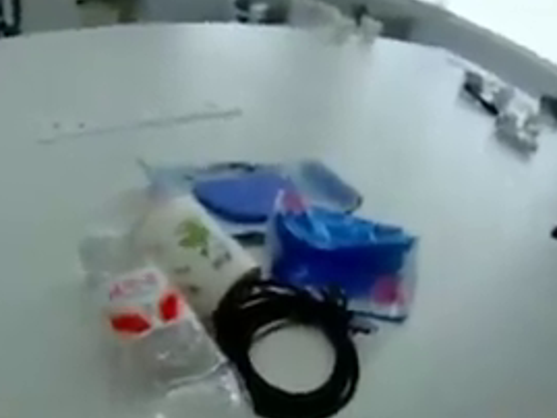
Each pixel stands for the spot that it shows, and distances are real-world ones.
the spot at (489, 96) → the spot at (75, 363) length ... 53.1 inches
the spot at (191, 3) → the spot at (32, 92) length ... 68.2 inches
the spot at (330, 313) → the spot at (466, 406) length ... 5.4 inches
depth margin the spot at (191, 3) over the spot at (75, 363) ... 71.9 inches
far object the spot at (305, 334) vs the spot at (489, 96) ... the spot at (489, 96)
